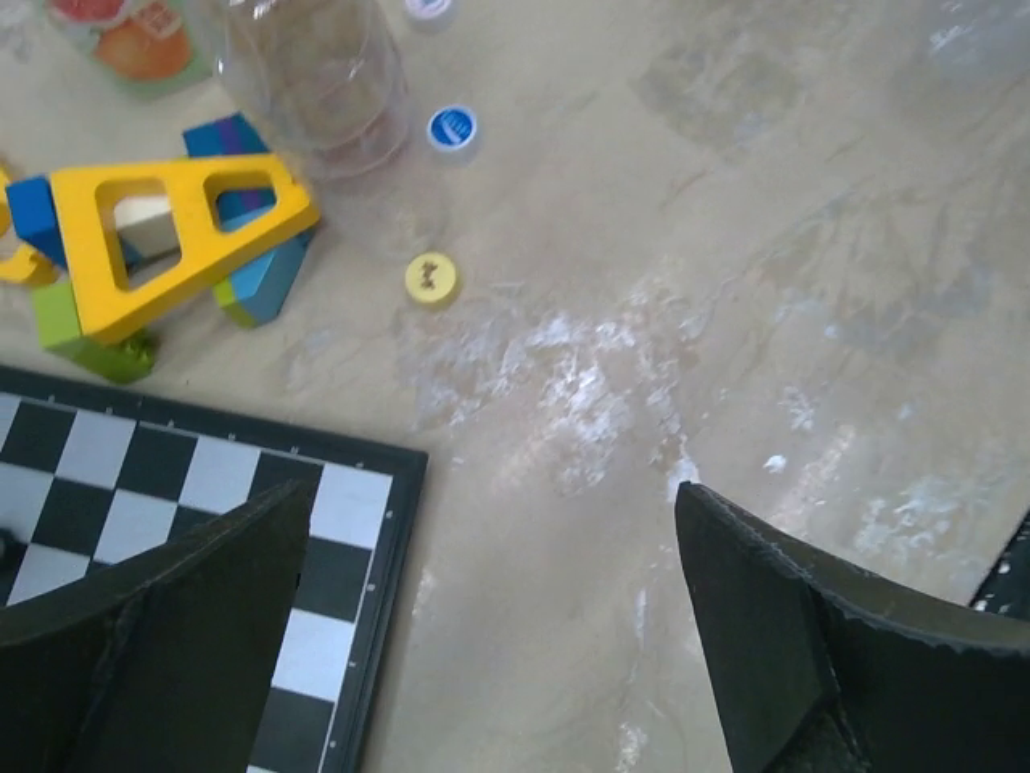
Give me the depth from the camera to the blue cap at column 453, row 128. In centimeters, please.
35.8 cm or so.
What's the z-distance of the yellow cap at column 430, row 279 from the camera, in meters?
Close to 0.343 m.
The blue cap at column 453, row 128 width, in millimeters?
That'd be about 29 mm.
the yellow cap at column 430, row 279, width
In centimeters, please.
Maybe 3.0 cm.
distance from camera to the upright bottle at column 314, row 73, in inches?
Its depth is about 8.2 in.
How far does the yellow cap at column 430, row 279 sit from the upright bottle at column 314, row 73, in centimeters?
14.2 cm or so.
